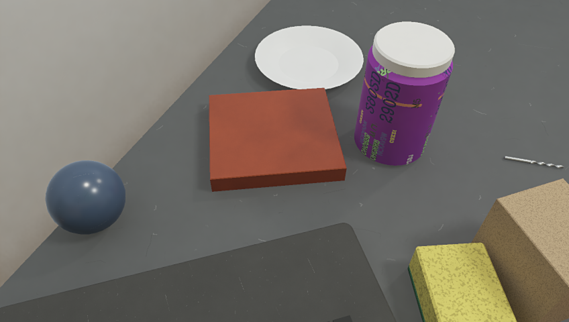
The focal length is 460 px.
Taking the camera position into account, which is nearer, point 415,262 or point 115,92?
point 415,262

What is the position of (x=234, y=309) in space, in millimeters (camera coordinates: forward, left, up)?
(409, 44, -131)

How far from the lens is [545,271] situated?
1.185 feet

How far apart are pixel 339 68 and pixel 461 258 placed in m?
0.33

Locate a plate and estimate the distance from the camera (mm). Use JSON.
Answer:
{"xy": [308, 58], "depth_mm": 673}

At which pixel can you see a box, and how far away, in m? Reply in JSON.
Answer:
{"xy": [273, 139], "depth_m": 0.535}

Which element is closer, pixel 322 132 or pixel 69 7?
pixel 322 132

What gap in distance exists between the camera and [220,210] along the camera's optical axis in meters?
0.49

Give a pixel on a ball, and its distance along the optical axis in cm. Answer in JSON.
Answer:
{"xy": [85, 197], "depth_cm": 42.5}

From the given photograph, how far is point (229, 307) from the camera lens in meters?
0.41

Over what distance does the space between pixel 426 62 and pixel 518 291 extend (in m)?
0.22

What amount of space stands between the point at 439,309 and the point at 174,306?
0.746 feet

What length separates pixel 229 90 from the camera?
628 millimetres

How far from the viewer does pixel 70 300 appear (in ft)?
1.35

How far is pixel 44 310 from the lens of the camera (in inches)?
15.99

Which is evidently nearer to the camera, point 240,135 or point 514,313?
point 514,313

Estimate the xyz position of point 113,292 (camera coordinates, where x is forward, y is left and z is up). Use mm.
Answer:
(418, 154, -119)

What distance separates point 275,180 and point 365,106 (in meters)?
0.13

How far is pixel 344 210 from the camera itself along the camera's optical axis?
1.631ft

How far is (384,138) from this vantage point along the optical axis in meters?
0.51
